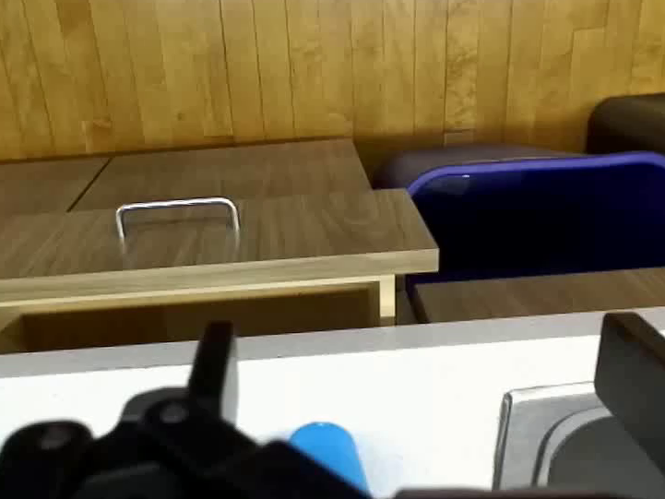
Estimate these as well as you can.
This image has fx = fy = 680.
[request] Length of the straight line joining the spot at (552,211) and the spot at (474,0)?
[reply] 19.5 inches
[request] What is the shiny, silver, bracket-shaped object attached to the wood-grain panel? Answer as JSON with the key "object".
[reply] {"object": "handle"}
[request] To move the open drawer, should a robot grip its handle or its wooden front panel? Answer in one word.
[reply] Handle
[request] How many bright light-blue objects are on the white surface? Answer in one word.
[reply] One
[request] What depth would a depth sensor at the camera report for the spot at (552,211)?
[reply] Close to 35.5 inches.
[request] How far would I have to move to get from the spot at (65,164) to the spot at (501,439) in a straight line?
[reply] It comes to 35.1 inches.
